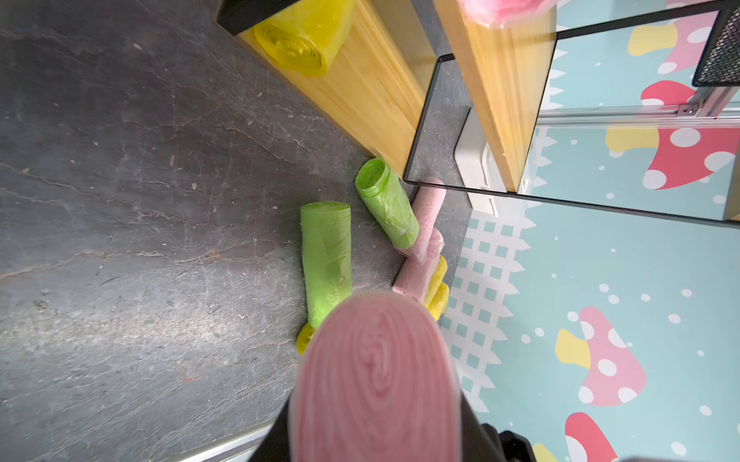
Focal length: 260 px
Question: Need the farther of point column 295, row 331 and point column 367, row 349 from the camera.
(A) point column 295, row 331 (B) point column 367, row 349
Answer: A

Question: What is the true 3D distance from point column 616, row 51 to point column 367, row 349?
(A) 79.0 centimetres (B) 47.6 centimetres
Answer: A

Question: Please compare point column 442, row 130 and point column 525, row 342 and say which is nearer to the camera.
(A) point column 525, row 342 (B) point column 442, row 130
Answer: B

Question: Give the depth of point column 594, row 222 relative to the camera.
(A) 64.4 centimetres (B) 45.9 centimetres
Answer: A

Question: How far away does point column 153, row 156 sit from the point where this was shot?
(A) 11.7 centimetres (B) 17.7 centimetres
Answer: B

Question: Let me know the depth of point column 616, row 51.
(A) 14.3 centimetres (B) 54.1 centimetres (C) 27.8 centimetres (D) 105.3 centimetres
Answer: B

